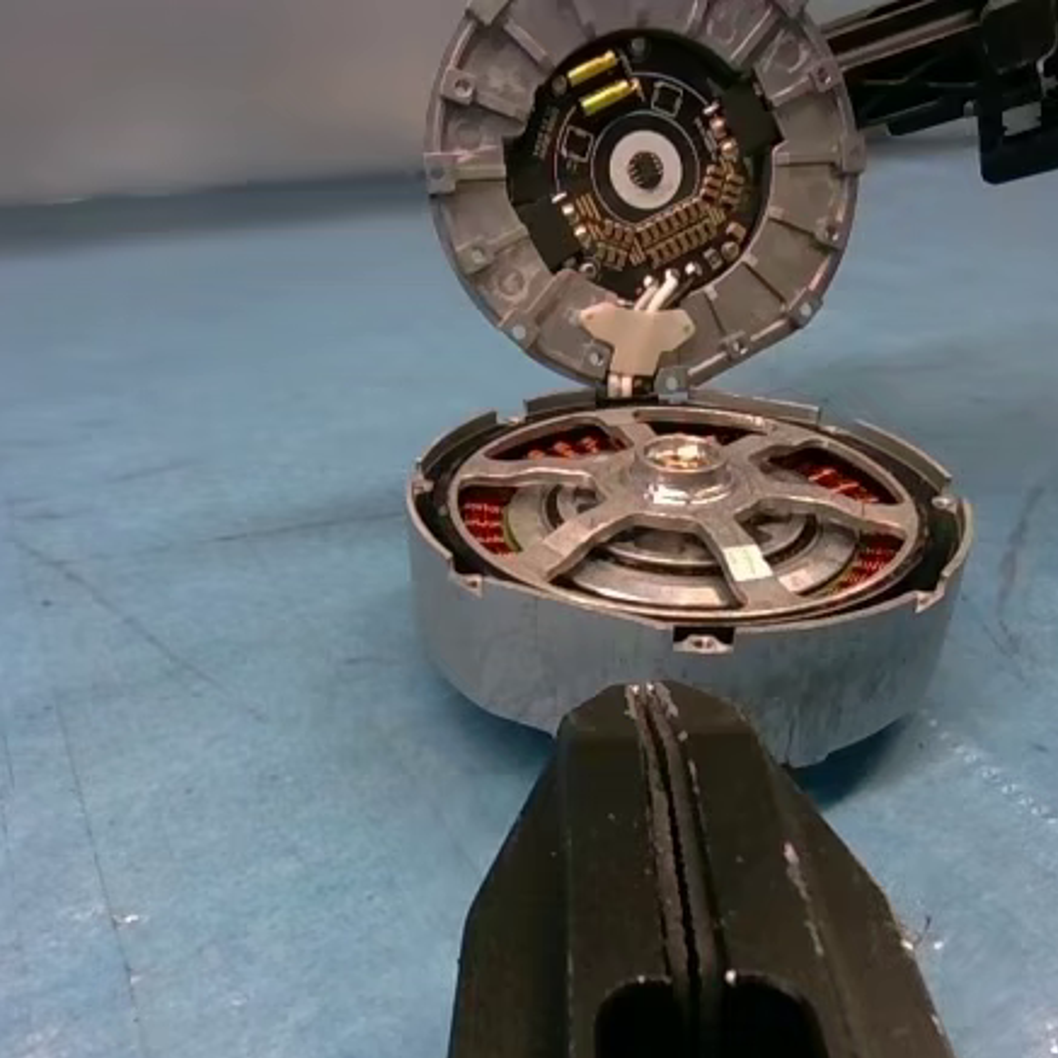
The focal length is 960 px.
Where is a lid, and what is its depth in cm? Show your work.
Location: (645, 163)
Opposite edges: (432, 198), (853, 198)
Size in the image = 853 - 432 = 421 px
True size ≈ 8.6 cm
Depth = focal length × true size / size in the image = 960 × 8.6 / 421 = 19.6 cm
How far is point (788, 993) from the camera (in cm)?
6.0
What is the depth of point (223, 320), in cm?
34.4
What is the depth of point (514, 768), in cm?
15.2
